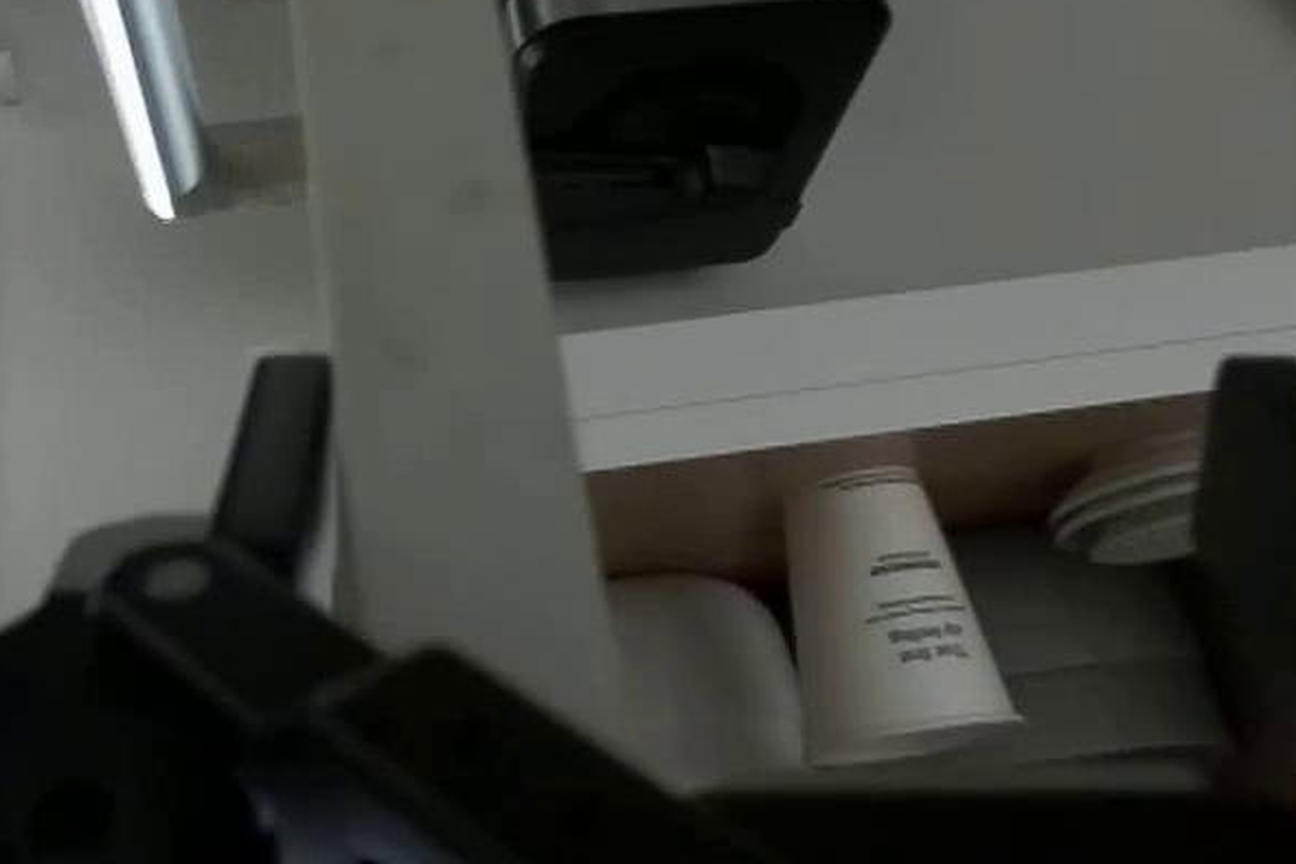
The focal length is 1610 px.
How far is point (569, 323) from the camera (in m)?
0.933
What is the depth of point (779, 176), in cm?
83.6
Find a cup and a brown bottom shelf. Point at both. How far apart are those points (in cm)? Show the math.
Cup: pixel (900, 617), depth ~ 56.9 cm
Brown bottom shelf: pixel (700, 505), depth ~ 60.4 cm
Offset in the image plane ~ 7.3 cm
Depth offset = 60.4 - 56.9 = 3.5 cm
Straight-line distance = sqrt(offset in the image plane**2 + depth offset**2) = sqrt(7.3**2 + 3.5**2) = 8.1 cm
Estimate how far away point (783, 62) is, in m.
0.748
